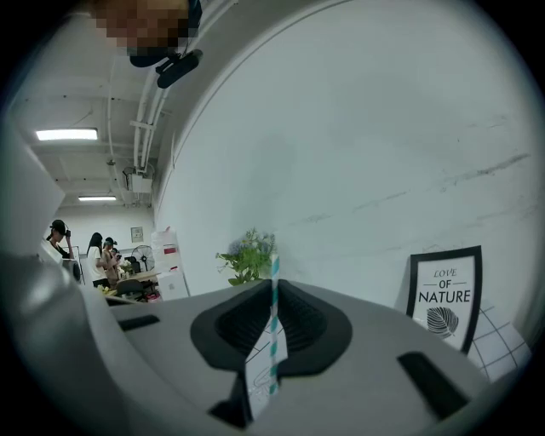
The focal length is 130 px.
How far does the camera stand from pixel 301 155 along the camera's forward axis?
1.174 ft

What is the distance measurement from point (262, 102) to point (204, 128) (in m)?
0.638

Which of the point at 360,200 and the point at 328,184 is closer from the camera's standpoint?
the point at 360,200

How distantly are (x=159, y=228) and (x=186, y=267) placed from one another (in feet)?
8.747

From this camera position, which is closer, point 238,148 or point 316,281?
point 316,281

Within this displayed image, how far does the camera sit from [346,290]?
281 millimetres

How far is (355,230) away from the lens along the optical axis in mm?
276

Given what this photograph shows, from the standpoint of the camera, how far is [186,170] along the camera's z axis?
105.0cm

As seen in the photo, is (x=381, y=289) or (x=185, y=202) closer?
(x=381, y=289)

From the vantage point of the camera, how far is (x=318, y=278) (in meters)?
0.328

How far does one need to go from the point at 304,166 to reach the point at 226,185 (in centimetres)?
39.6

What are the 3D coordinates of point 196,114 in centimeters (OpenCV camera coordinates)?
(-77.5, -103.0, 96.7)

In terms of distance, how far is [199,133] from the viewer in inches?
34.30

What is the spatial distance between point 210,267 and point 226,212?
1.367 ft

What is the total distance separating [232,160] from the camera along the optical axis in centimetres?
56.4

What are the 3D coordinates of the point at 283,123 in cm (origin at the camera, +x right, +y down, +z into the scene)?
(3.3, -33.0, 39.1)

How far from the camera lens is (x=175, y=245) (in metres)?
1.332
